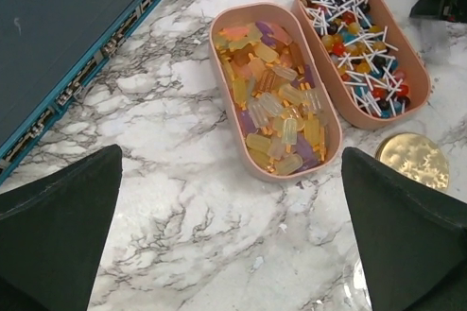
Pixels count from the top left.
Figure out whether the round gold lid lies left or right of the hand. Answer in a sentence.
=> The round gold lid lies to the gripper's right.
depth of the round gold lid
A rough figure will do. Answer in a sentence.
=> Along the camera's viewing axis, the round gold lid is 409 mm out.
